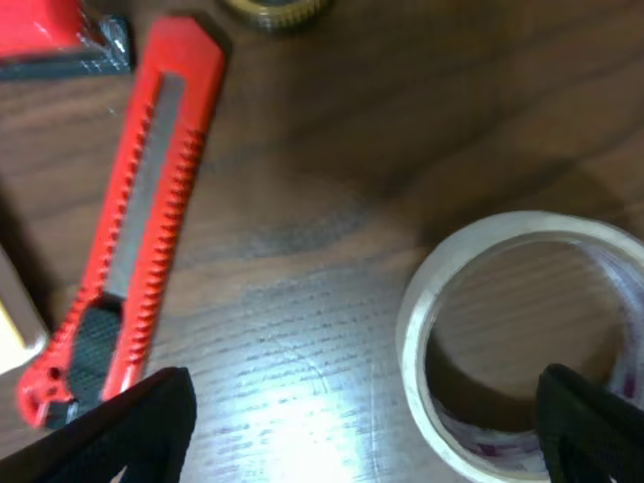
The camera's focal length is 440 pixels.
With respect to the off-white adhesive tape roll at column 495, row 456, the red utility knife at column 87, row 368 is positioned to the left in the frame.
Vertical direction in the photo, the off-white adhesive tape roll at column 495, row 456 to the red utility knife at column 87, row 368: up.
